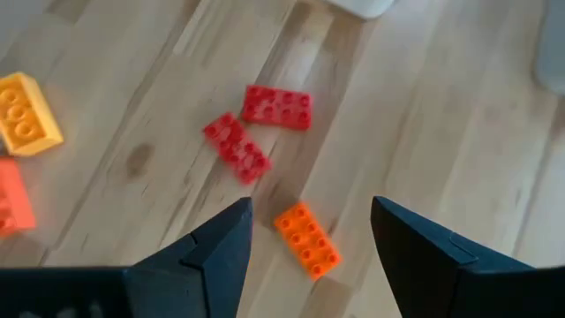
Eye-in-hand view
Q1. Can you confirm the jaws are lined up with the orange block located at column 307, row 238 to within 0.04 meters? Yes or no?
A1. no

